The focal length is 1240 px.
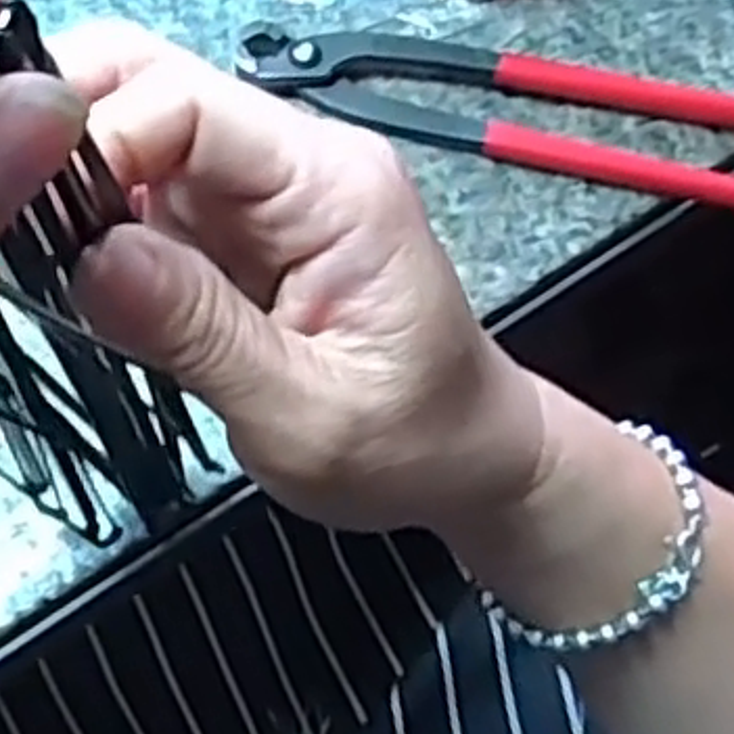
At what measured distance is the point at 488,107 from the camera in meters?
0.452

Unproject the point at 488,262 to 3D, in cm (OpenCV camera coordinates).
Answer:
(4.1, -3.7, 43.1)

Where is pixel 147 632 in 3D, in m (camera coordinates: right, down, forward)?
(-0.098, 0.115, 0.561)

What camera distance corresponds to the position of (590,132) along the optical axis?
0.453m

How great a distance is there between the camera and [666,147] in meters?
0.451

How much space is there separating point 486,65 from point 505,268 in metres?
0.077

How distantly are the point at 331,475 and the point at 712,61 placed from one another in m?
0.310

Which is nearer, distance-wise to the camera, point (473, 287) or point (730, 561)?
point (730, 561)

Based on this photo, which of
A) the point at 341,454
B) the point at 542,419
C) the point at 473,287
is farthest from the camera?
the point at 473,287

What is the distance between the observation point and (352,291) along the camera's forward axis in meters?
0.219

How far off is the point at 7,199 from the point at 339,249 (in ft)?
0.261

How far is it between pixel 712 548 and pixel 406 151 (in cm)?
20.3

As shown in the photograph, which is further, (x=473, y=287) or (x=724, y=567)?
(x=473, y=287)

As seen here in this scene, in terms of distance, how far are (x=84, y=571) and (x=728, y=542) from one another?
0.193 meters

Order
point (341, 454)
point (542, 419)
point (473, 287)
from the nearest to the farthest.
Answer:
point (341, 454) → point (542, 419) → point (473, 287)

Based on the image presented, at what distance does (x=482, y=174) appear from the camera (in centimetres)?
44.1

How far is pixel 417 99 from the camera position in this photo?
0.450m

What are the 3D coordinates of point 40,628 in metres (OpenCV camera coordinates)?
(-0.099, 0.078, 0.382)

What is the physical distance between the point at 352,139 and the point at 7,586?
0.222 metres

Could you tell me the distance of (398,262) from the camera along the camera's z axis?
0.219 meters

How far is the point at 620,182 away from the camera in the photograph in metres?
0.444

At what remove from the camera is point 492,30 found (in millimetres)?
463
